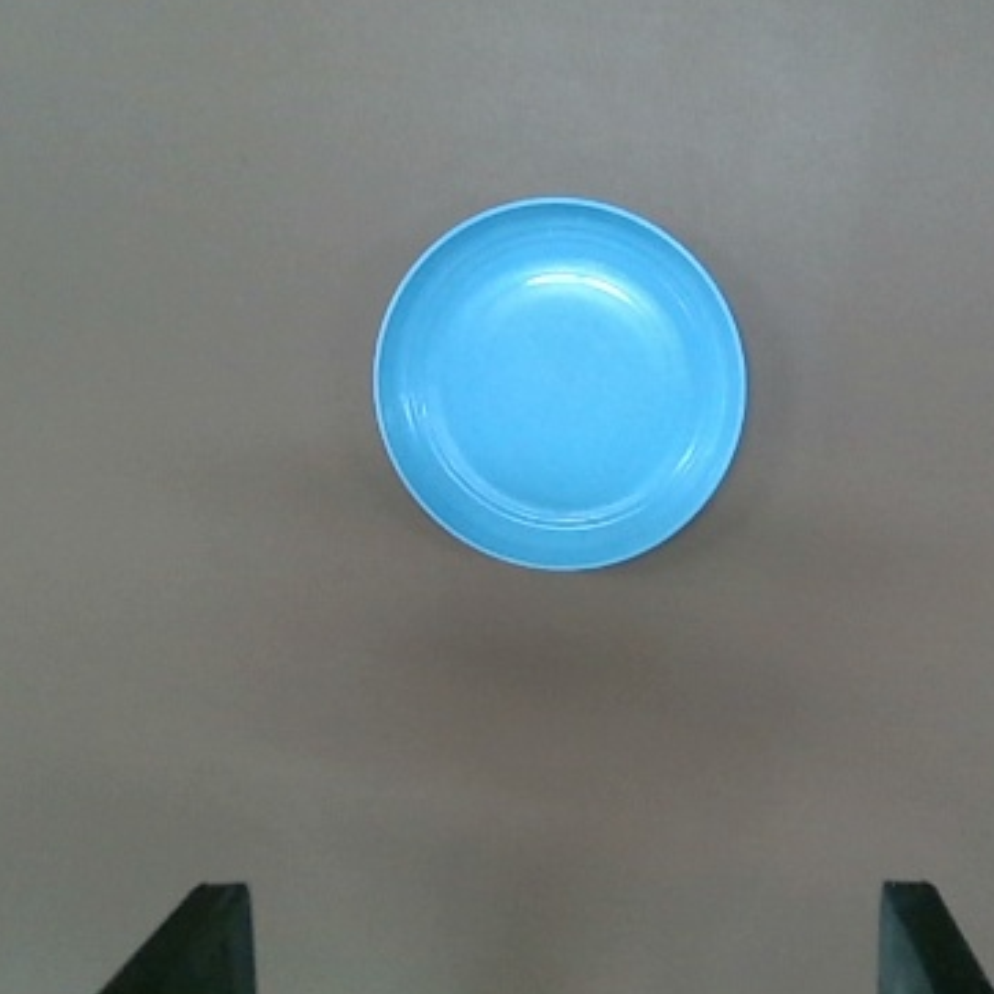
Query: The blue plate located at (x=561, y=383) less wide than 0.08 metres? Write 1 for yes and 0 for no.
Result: 0
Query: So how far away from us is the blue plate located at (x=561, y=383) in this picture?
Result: Around 0.579 metres.
